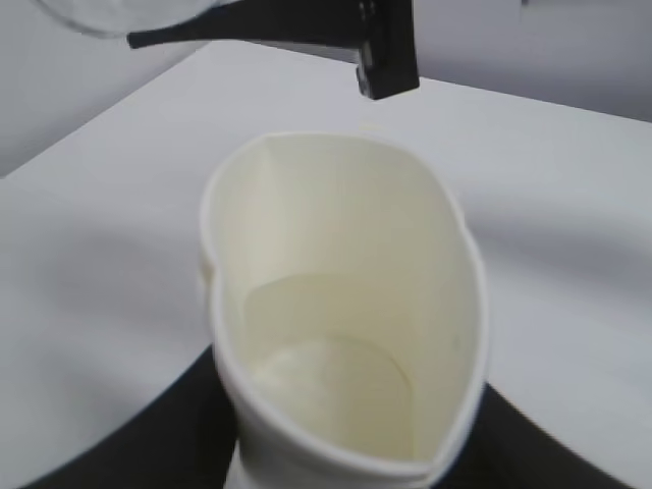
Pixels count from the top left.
3D distance between the surface at [525, 262] and the surface at [128, 206]: 13 inches.
farther object (the surface at [642, 178] | the surface at [596, 58]): The surface at [596, 58].
camera-to-surface at [128, 206] distance: 17 inches.
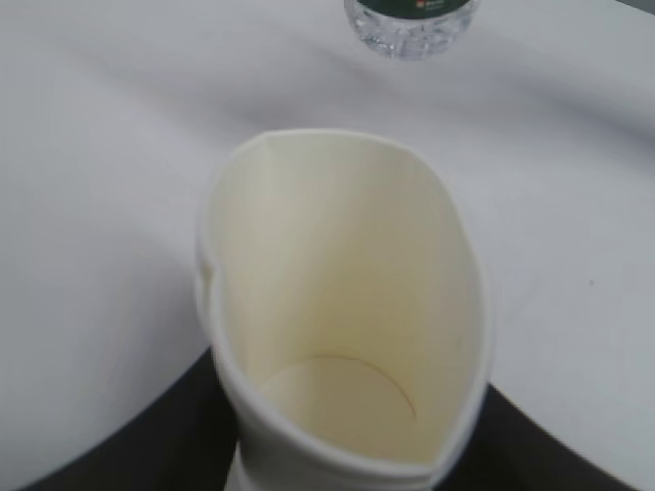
3D distance between the surface at [539, 38] and the surface at [520, 163]: 8 inches.
farther object (the white table seen at [92, 175] | the paper cup seen at [343, 307]): The white table.
camera-to-surface at [520, 163] distance: 12 inches.
